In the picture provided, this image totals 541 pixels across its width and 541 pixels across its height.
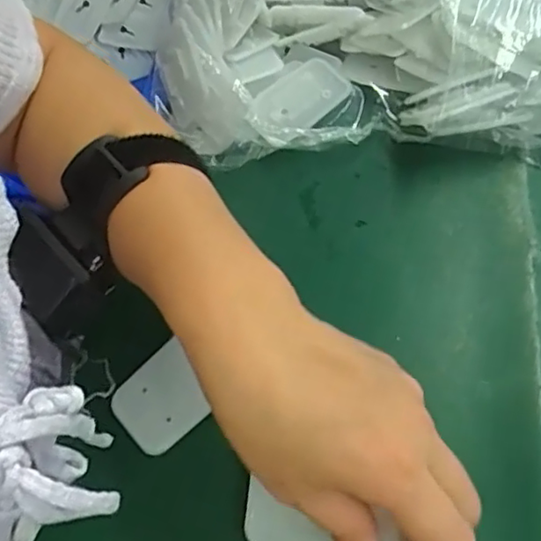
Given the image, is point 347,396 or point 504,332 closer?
point 347,396

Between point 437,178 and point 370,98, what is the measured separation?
71 mm

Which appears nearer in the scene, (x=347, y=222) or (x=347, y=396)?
(x=347, y=396)

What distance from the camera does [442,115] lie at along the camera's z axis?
348 millimetres

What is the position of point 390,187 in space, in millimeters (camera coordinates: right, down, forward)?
(76, -53, 379)

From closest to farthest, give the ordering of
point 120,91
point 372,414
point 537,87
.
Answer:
point 372,414 → point 120,91 → point 537,87

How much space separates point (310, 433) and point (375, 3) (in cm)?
29.5

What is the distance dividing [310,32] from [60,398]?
0.299 m

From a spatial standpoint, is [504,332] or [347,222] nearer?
[504,332]

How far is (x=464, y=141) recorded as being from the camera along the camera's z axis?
0.370m

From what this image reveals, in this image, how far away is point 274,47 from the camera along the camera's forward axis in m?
0.412

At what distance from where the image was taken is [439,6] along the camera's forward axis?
0.363 meters

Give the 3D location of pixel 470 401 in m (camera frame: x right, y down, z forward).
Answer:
(0.103, 0.066, 0.316)

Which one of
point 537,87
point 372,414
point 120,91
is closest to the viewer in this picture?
point 372,414

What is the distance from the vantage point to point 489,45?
34.8 cm

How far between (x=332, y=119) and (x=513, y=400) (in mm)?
197

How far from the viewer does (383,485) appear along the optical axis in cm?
21.4

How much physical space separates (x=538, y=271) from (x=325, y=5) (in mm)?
226

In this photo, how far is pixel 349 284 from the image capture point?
1.172 feet

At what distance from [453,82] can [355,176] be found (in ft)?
0.276

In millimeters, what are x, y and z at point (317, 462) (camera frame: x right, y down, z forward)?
(16, 64, 215)

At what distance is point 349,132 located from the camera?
382 mm

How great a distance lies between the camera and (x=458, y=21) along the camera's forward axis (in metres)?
0.354
